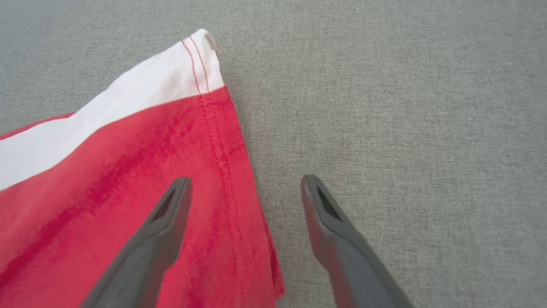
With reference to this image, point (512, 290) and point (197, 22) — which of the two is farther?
point (197, 22)

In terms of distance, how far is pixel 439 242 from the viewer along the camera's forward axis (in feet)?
0.459

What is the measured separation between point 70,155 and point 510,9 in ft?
1.004

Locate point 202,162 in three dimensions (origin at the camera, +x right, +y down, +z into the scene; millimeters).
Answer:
(-40, 5, 153)

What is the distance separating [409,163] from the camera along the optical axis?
0.158 metres

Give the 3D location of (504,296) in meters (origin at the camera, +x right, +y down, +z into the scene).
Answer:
(0.111, 0.068, 0.128)

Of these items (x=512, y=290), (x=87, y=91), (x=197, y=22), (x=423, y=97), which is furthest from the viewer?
(x=197, y=22)

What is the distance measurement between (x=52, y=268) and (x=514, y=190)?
0.825 ft

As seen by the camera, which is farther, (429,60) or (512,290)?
(429,60)

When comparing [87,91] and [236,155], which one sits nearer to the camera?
[236,155]

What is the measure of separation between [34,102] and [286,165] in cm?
21.2

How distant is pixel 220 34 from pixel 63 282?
0.641ft

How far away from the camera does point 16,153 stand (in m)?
0.161

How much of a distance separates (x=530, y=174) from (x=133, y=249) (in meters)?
0.194

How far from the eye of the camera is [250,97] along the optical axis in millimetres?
187

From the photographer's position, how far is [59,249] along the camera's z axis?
0.450ft

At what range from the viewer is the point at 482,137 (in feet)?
0.528

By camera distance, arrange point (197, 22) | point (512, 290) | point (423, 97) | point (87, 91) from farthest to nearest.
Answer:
point (197, 22), point (87, 91), point (423, 97), point (512, 290)

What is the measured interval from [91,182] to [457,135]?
206 mm

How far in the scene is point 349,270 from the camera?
7.0 centimetres

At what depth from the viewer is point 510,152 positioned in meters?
0.156

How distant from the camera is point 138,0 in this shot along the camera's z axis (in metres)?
0.255

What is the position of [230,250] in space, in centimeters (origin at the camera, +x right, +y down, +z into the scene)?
(-2.2, 5.1, 14.0)
